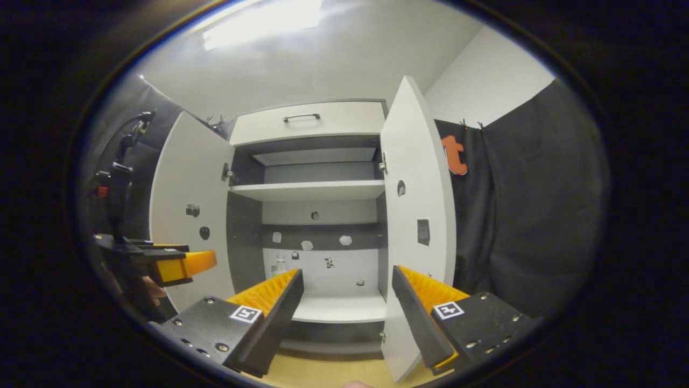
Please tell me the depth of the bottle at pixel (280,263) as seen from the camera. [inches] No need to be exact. 27 in
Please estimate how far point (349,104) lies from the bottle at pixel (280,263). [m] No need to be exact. 0.78 m
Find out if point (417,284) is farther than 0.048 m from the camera Yes
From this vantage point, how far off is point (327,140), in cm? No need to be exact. 50 cm
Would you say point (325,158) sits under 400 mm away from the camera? No
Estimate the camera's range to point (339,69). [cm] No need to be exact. 134 cm
